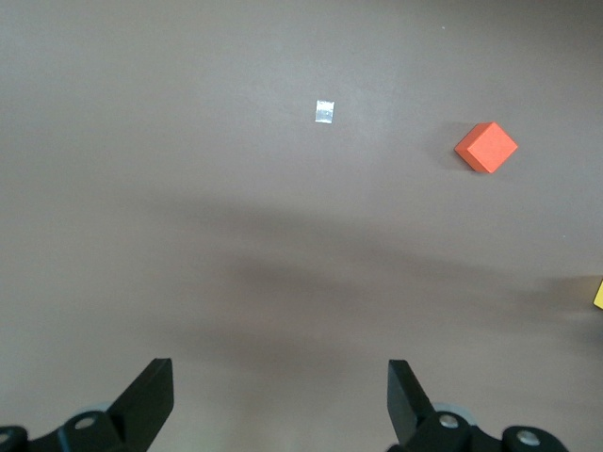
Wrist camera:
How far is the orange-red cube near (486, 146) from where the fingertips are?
447 millimeters
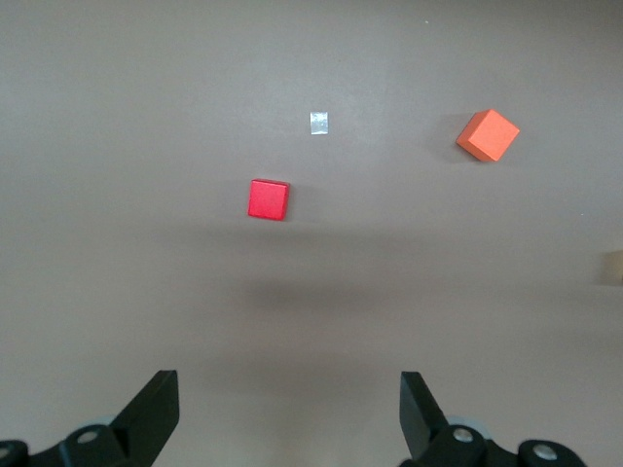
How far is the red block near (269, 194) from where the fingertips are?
366 millimeters
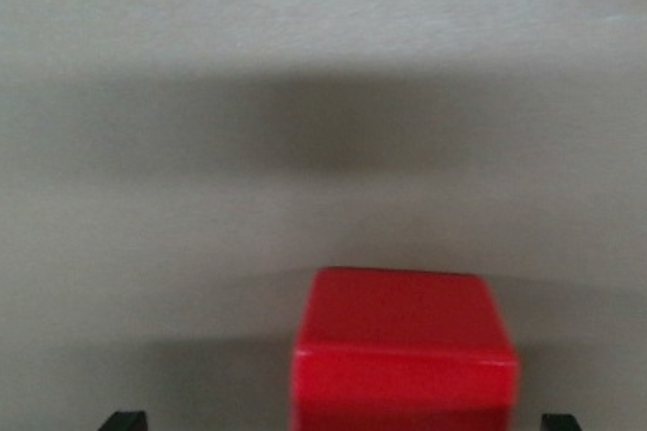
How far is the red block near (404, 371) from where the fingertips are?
29 millimeters
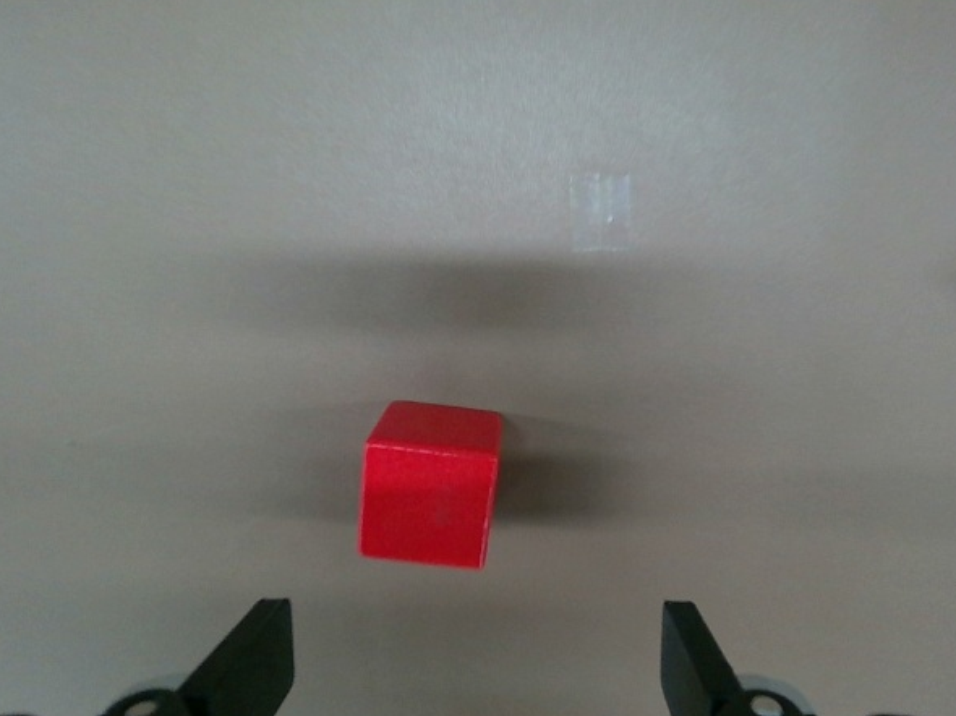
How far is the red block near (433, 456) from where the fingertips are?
78 millimeters
